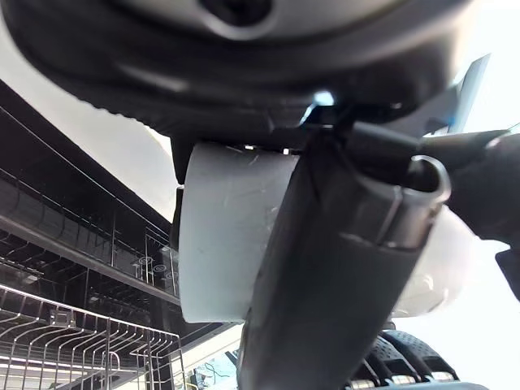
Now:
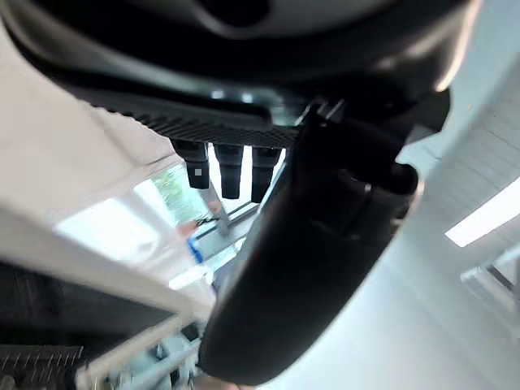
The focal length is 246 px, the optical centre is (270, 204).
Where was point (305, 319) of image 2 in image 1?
on the gripper
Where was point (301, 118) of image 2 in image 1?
on the gripper
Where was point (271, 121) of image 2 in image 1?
on the gripper
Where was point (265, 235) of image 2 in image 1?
on the gripper
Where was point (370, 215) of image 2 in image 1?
on the gripper
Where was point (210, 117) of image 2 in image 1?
on the gripper
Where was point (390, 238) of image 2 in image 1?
on the gripper
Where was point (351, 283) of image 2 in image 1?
on the gripper
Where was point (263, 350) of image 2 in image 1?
on the gripper
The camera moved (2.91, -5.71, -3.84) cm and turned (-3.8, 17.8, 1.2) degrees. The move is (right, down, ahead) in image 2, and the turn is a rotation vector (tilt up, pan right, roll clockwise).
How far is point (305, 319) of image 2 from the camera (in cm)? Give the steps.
Same point in image 1: it moves with the camera, so can't triangulate
Depth by eye ≈ 7.2 cm
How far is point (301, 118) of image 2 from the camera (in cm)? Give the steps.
Same point in image 1: it moves with the camera, so can't triangulate
Depth by eye ≈ 6.0 cm
